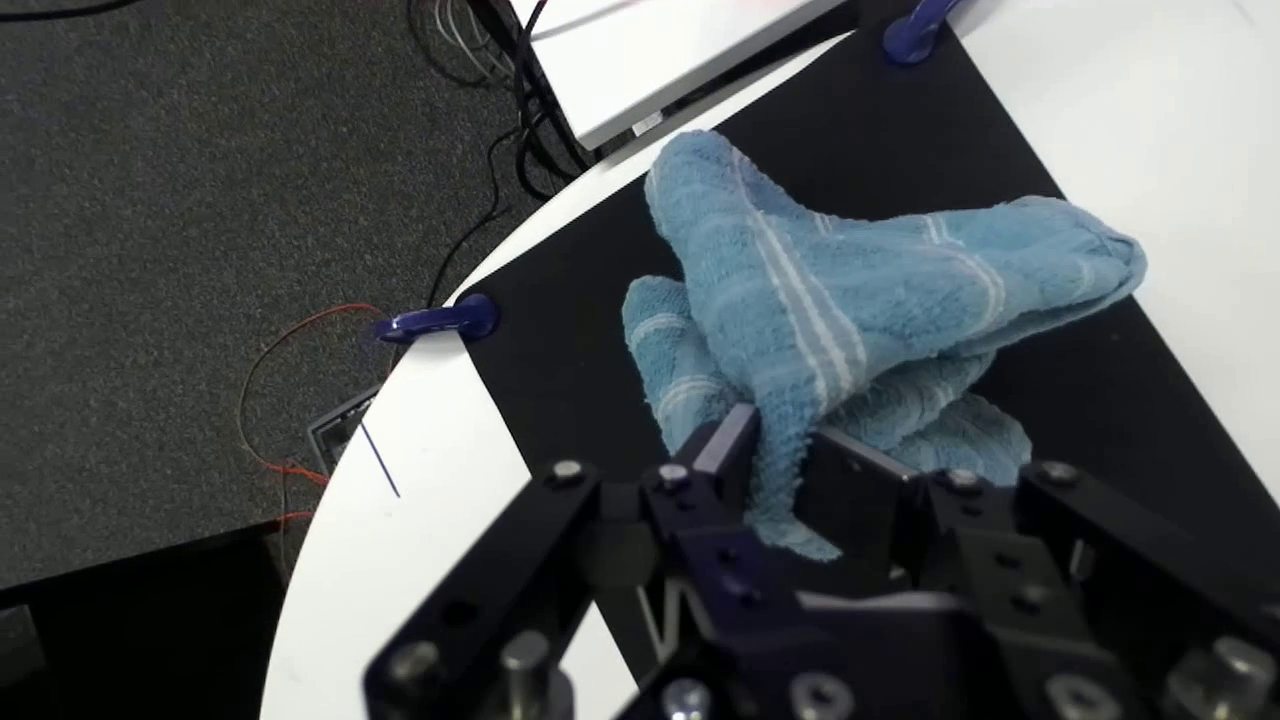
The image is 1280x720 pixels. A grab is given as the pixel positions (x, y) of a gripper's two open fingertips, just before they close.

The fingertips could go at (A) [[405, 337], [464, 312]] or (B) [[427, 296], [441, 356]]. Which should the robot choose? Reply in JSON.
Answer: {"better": "B", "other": "too_narrow"}

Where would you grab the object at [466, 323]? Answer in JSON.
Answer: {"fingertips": [[434, 299], [449, 349]]}

